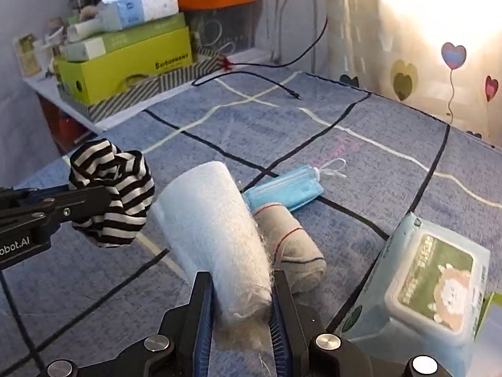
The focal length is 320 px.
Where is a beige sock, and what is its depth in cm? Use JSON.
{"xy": [291, 249], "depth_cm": 24.4}
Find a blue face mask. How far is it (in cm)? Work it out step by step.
Pixel: (294, 189)
Opposite edges: (290, 171), (305, 204)
Span in pixels = √((305 − 290)² + (204 − 171)²) = 36 px
True span ≈ 3.7 cm
Distance = focal length × true span ÷ span in pixels = 320 × 3.7 ÷ 36 = 32.9 cm
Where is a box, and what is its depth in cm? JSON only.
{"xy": [92, 81], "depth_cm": 53.4}
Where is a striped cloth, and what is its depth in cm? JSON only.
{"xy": [98, 163], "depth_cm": 21.1}
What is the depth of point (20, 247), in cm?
12.7
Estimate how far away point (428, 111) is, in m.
0.48
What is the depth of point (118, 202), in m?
0.21
